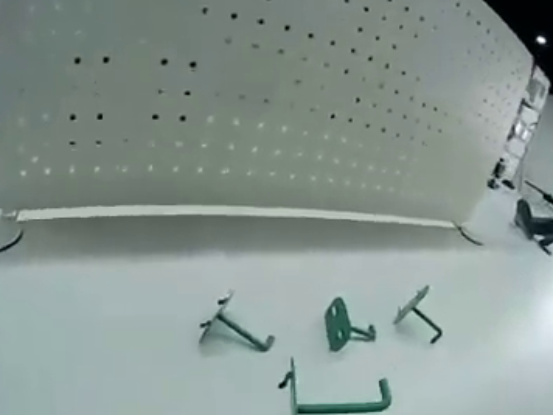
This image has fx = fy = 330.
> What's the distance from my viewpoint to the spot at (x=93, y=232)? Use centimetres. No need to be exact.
About 27 cm.
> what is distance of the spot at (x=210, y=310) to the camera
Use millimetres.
About 223 mm.
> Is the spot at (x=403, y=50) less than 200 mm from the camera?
No.
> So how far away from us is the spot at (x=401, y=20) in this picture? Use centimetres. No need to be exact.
About 31 cm.
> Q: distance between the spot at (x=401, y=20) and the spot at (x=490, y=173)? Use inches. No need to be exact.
About 14 in.
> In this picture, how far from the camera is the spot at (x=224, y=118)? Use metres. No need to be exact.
About 0.31 m.
